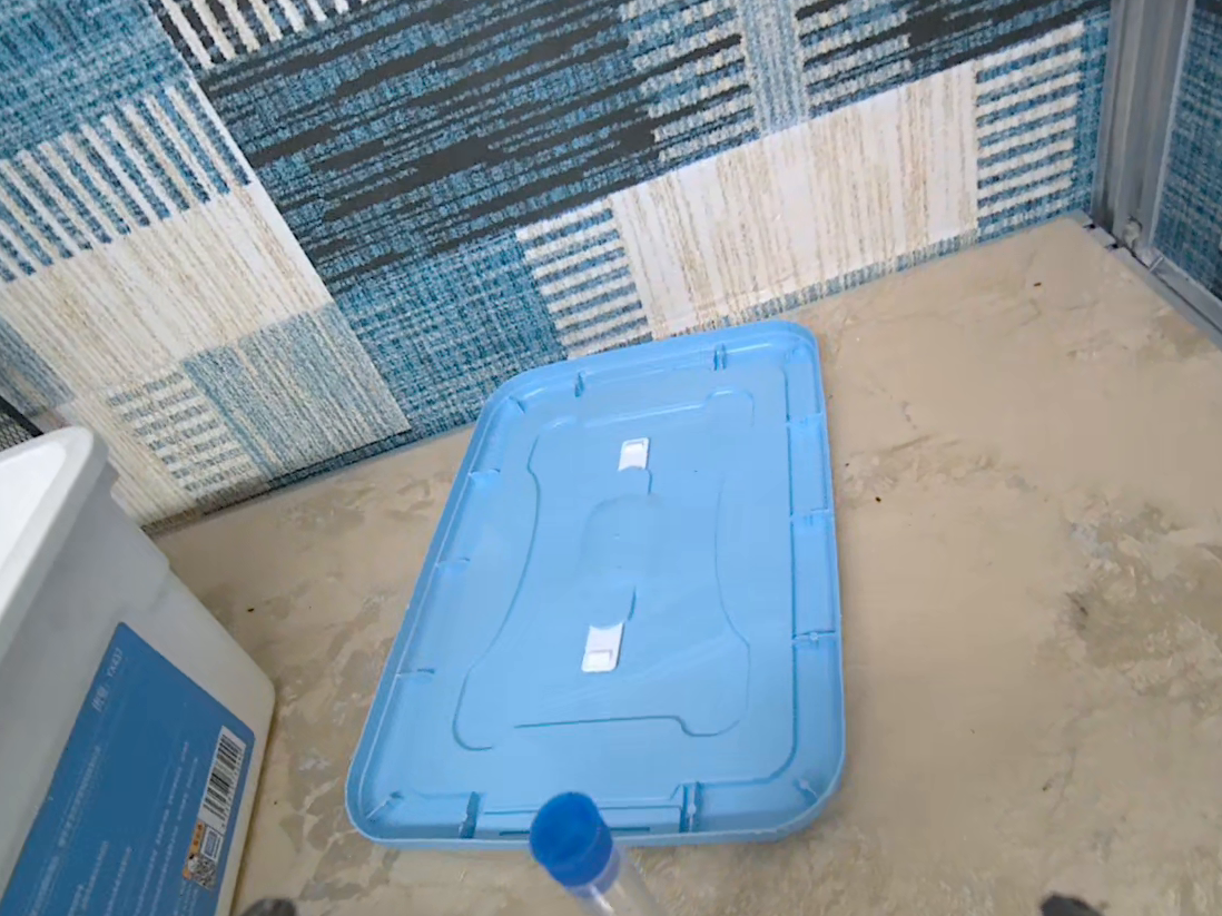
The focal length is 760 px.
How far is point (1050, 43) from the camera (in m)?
0.490
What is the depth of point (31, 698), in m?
0.283
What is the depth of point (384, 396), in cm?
59.8
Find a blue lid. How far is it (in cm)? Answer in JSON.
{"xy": [618, 656], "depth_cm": 38.9}
